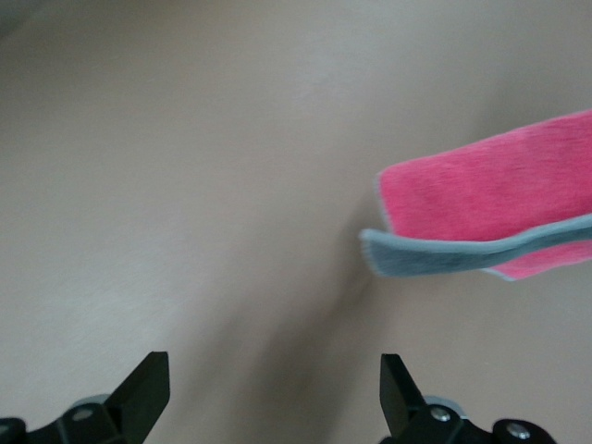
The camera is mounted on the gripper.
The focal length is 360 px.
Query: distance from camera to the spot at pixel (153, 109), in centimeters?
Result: 35.6cm
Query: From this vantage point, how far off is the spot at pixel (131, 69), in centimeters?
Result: 35.9cm
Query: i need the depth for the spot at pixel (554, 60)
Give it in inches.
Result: 22.1in
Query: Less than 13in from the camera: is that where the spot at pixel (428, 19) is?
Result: Nope
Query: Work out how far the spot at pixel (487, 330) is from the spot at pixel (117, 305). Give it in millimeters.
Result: 391mm
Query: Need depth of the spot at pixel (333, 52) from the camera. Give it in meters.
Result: 0.439m
